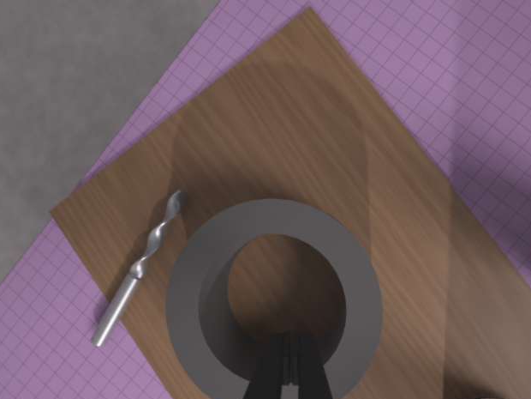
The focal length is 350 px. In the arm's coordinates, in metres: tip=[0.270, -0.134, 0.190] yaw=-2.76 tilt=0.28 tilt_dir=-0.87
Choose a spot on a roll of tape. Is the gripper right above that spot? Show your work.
Roll of tape: at (215, 323)
Where the gripper would land: (311, 289)
Error right in the picture ≈ -0.052 m
Error up in the picture ≈ -0.014 m
Picture right, in the arm's axes = (cos(yaw), sin(yaw)) = (cos(-2.76), sin(-2.76)) = (-0.928, -0.372)
Picture up, in the arm's axes = (-sin(yaw), cos(yaw)) = (0.372, -0.928)
Move = error right × picture right + error up × picture up = -0.052 × (-0.928, -0.372) + (-0.014) × (0.372, -0.928) = (0.043, 0.032) m
Goal = tip + move = (0.270, -0.134) + (0.043, 0.032) = (0.313, -0.102) m
Distance to move = √(0.043² + 0.032²) = 0.054 m
Lined up (within 0.02 m)? 0.054 ≥ 0.02, so no
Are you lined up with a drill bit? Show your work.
Drill bit: at (137, 272)
Where the gripper would land: (311, 289)
Error right in the picture ≈ -0.112 m
Error up in the picture ≈ 0.011 m
Picture right, in the arm's axes = (cos(yaw), sin(yaw)) = (cos(-2.76), sin(-2.76)) = (-0.928, -0.372)
Picture up, in the arm's axes = (-sin(yaw), cos(yaw)) = (0.372, -0.928)
Move = error right × picture right + error up × picture up = -0.112 × (-0.928, -0.372) + 0.011 × (0.372, -0.928) = (0.108, 0.031) m
Goal = tip + move = (0.270, -0.134) + (0.108, 0.031) = (0.378, -0.103) m
Distance to move = √(0.108² + 0.031²) = 0.112 m
Lined up (within 0.02 m)? 0.112 ≥ 0.02, so no
